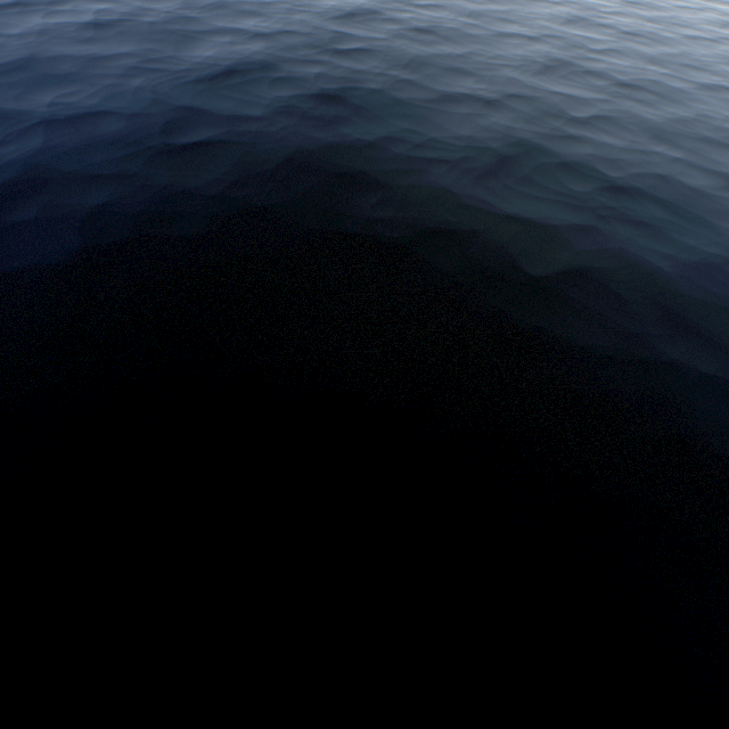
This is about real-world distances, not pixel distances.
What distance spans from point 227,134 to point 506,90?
2253cm

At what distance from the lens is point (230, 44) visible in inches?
1125

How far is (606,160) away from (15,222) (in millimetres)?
32139

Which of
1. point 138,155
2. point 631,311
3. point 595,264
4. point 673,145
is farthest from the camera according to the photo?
point 673,145

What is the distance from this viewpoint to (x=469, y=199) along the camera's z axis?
19.3 meters

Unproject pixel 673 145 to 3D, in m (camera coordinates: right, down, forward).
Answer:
(22.27, -15.79, 26.25)

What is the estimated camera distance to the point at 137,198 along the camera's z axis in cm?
1658

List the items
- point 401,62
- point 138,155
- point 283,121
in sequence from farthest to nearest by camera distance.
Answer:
point 401,62 > point 283,121 > point 138,155

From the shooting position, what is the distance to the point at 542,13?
45.3 meters

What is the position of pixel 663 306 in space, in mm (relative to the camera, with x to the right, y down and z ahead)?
(13163, -2532, 16047)

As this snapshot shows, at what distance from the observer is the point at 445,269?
52.4 ft

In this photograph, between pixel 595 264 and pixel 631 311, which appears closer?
pixel 631 311

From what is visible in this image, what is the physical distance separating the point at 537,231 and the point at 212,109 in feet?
66.7

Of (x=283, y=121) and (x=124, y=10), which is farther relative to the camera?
(x=124, y=10)

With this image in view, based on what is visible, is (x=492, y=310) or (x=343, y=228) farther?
(x=343, y=228)

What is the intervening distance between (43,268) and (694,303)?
88.7 feet

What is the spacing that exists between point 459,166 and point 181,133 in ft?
51.8

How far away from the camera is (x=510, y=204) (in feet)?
64.0

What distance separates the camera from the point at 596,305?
51.4 ft

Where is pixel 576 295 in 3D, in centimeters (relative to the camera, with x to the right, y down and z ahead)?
(927, -301, 1591)

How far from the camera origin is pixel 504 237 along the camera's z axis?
1772cm

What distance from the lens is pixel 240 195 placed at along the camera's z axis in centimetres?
1756

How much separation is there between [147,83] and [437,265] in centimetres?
2298
